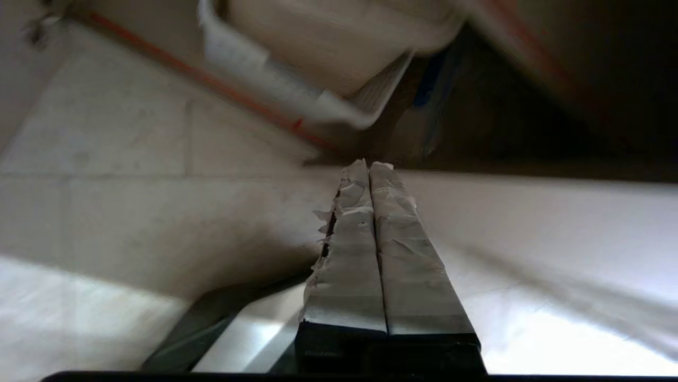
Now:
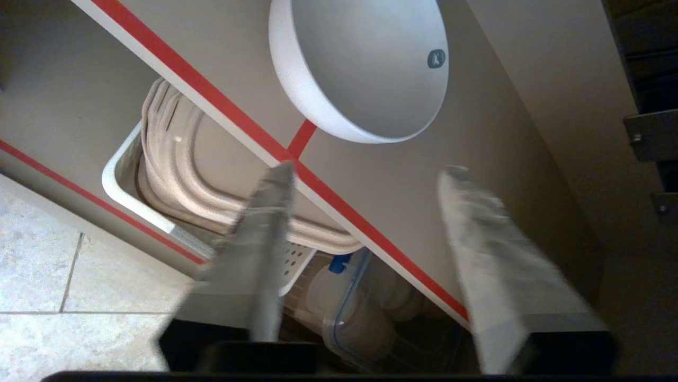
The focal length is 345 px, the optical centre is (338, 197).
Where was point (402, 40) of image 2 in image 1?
out of view
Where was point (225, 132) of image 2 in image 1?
out of view
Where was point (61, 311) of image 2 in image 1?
[186, 174]
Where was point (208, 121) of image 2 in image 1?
out of view
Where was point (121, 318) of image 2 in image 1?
[233, 181]
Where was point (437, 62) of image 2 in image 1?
out of view
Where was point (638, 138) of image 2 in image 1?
out of view
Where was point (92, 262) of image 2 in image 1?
[202, 134]
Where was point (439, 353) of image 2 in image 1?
hidden
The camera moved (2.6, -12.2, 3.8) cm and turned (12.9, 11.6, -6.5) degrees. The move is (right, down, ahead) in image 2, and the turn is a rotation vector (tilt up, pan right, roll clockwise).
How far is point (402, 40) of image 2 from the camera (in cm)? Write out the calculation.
Match in image 1: out of view, so can't triangulate
Depth ≈ 22.4 cm
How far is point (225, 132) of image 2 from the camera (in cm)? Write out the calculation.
Match in image 1: out of view, so can't triangulate
Depth ≈ 28.8 cm
